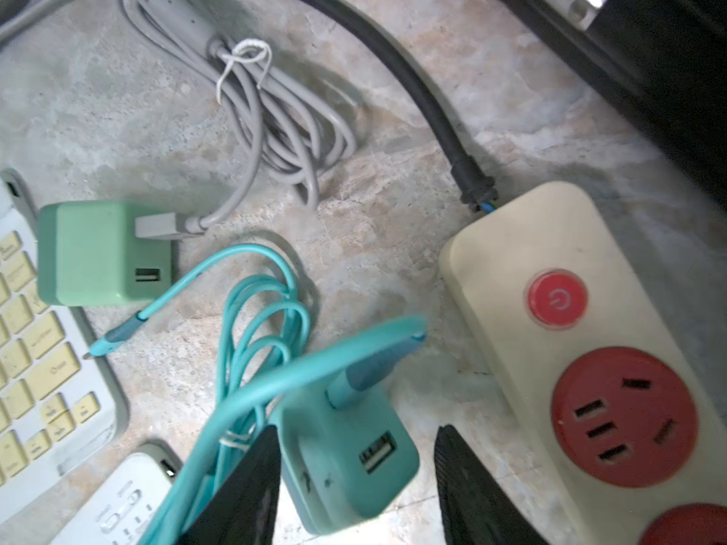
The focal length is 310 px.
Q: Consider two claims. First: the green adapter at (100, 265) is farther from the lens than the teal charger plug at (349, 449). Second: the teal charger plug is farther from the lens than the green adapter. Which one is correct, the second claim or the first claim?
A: the first claim
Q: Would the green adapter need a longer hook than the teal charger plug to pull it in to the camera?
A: yes
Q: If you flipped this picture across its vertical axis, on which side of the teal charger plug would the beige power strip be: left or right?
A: left
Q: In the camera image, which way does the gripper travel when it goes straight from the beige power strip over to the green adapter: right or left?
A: left
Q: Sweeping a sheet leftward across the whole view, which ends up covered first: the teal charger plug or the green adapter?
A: the teal charger plug
